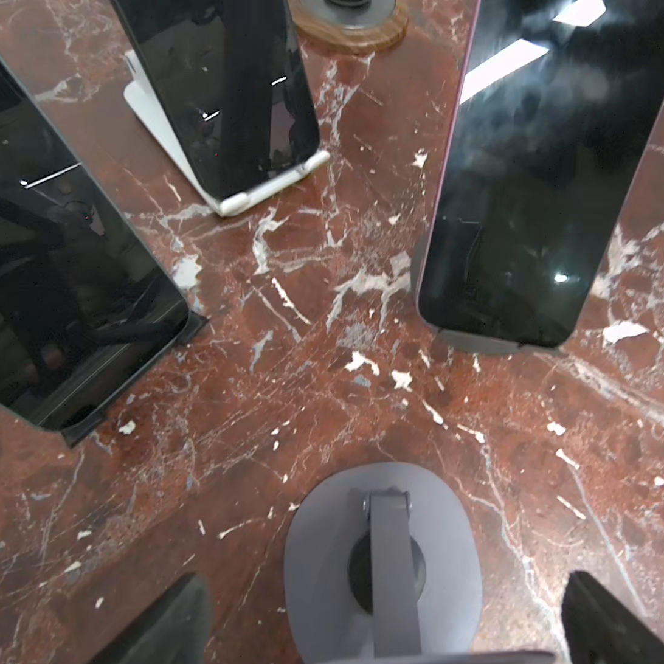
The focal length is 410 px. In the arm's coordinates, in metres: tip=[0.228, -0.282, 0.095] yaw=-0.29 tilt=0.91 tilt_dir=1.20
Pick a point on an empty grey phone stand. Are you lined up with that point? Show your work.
Empty grey phone stand: at (328, 570)
Where the gripper would land if lowered straight down: (361, 586)
Error right in the picture ≈ -0.013 m
Error up in the picture ≈ 0.006 m
Picture right, in the arm's axes = (cos(yaw), sin(yaw)) = (cos(-0.29), sin(-0.29)) = (0.958, -0.286)
Picture up, in the arm's axes = (-sin(yaw), cos(yaw)) = (0.286, 0.958)
Move = error right * picture right + error up * picture up = -0.013 * (0.958, -0.286) + 0.006 * (0.286, 0.958) = (-0.011, 0.009) m
Target = tip + move = (0.228, -0.282) + (-0.011, 0.009) = (0.217, -0.273) m
Length of the move = sqrt((-0.011)^2 + 0.009^2) = 0.014 m
Lined up (within 0.02 m)? 0.014 < 0.02, so yes
